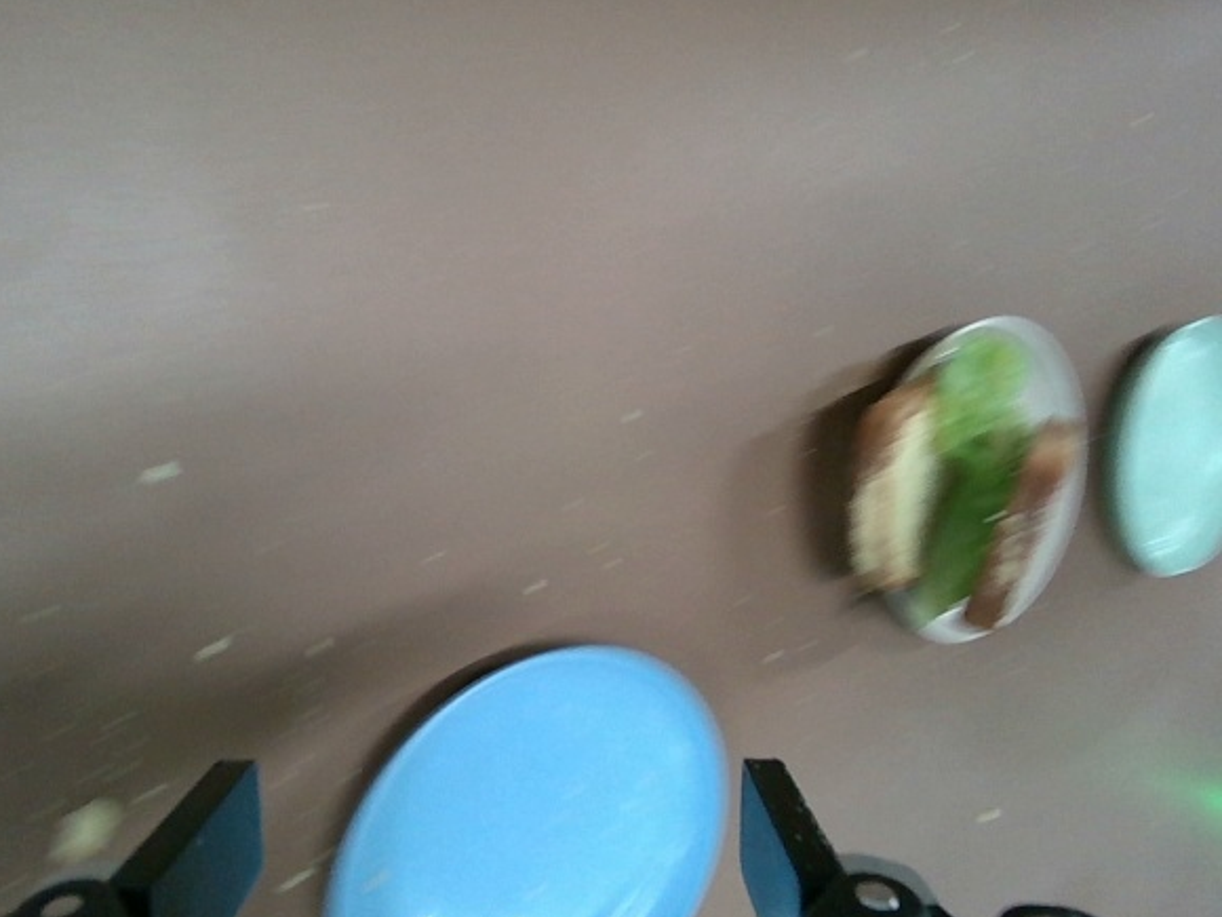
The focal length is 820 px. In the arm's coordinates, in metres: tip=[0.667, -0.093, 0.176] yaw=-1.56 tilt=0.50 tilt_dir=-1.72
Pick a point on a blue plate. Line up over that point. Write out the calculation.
Blue plate: at (540, 829)
Where the gripper would land: (310, 564)
Offset right in the image ≈ 0.095 m
Offset up in the image ≈ -0.144 m
Image right, in the arm's axes = (cos(yaw), sin(yaw)) = (cos(-1.56), sin(-1.56)) = (0.011, -1.000)
Image up, in the arm's axes = (-sin(yaw), cos(yaw)) = (1.000, 0.011)
Move = offset right · image right + offset up · image up = 0.095 · (0.011, -1.000) + (-0.144) · (1.000, 0.011) = (-0.143, -0.097) m
Target = tip + move = (0.667, -0.093) + (-0.143, -0.097) = (0.524, -0.190) m
Distance to move = √((-0.143)² + (-0.097)²) = 0.173 m
Lined up already (within 0.02 m)? 0.173 ≥ 0.02, so no
